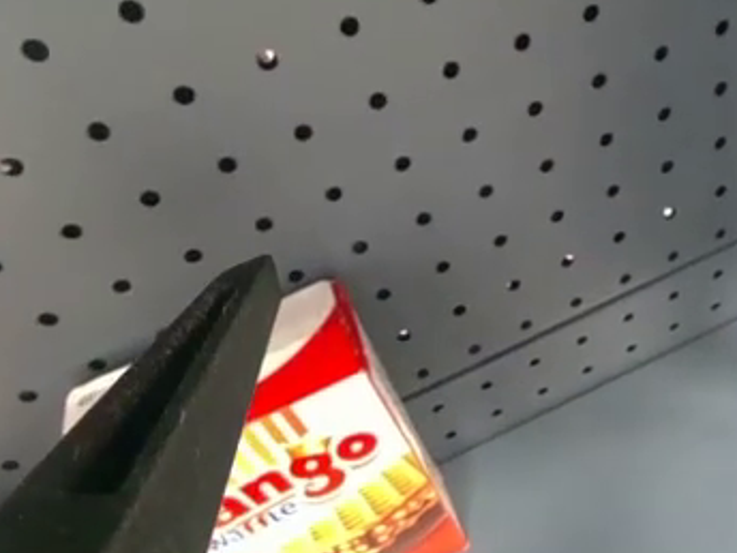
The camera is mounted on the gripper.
Where along the depth axis is point <678, 67>, counting from the camera in cm? Number only. 23.4
What distance separates point <221, 133> from the camera in cm? Number only. 21.3
I'd like to know the distance between point <605, 35> and point <474, 193>. I need it in cm. Number only. 6.7
Please compare point <97, 142> and point <474, 193> and say which is nearer to the camera. point <97, 142>
what is distance of point <605, 35> to the camera
I need it in cm. Number only. 22.1
How far back from the lens is point <277, 9> in cm? Number only. 19.4
What's the distance to point <247, 498> from the camera position in cm? Number only. 23.9
